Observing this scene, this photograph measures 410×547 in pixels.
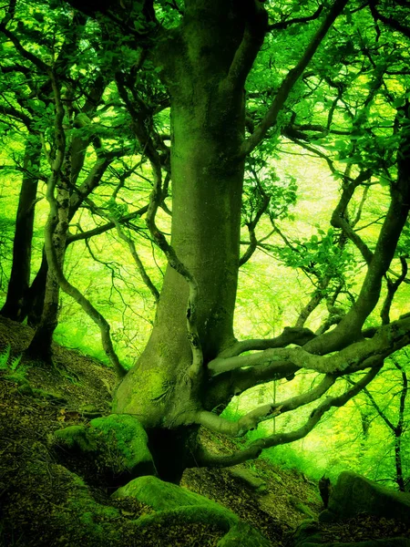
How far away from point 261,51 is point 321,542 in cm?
523

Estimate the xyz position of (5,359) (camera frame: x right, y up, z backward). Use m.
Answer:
(-2.23, -0.96, -4.64)

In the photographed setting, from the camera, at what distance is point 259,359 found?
11.2 ft

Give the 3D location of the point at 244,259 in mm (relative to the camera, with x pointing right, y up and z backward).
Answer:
(465, 166, -4879)

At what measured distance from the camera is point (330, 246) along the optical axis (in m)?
3.72

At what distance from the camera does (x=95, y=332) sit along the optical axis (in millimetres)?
13328

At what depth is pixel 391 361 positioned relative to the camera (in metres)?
7.14

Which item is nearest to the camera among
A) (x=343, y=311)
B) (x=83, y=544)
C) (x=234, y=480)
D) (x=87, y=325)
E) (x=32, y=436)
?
(x=83, y=544)

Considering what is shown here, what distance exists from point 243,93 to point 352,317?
7.17 feet

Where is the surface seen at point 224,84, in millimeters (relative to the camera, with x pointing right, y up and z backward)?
(170, 1637, -3600)

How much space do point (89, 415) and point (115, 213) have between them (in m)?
2.16

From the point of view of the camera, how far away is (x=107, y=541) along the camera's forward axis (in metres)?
2.21

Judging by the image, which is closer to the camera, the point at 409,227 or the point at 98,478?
the point at 98,478

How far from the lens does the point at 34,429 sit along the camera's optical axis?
3260 millimetres

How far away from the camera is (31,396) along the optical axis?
4.11m

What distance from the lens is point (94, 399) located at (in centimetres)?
573

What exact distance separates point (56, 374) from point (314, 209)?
7.57m

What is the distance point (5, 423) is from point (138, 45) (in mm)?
3036

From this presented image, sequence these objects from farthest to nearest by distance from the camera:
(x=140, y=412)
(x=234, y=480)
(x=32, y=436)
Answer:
1. (x=234, y=480)
2. (x=140, y=412)
3. (x=32, y=436)

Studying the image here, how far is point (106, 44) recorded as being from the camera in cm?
300

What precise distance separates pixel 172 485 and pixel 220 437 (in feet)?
15.5

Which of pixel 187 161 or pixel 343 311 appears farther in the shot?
pixel 343 311

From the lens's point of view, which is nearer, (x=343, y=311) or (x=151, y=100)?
(x=151, y=100)
